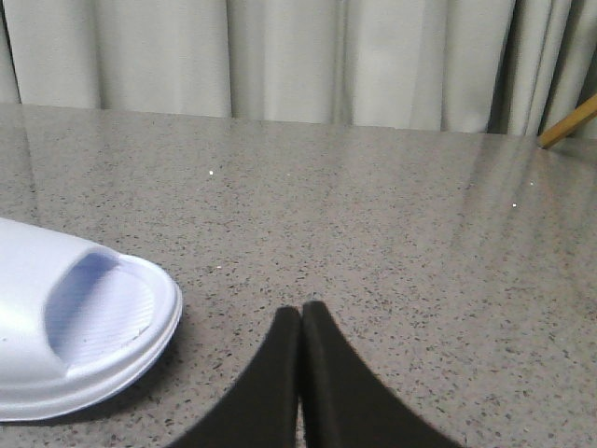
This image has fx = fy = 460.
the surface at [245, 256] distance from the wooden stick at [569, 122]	45.0 centimeters
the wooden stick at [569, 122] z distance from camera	54.5 centimeters
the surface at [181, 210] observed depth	35.4 centimeters
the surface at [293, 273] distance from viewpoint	28.8 centimeters
